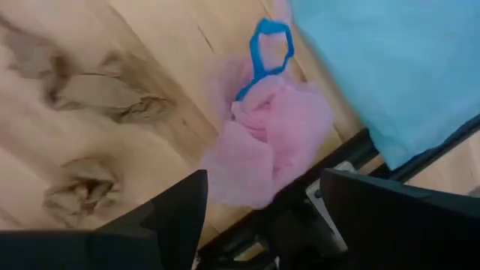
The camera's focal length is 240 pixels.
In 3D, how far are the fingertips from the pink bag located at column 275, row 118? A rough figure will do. I estimate 9cm.
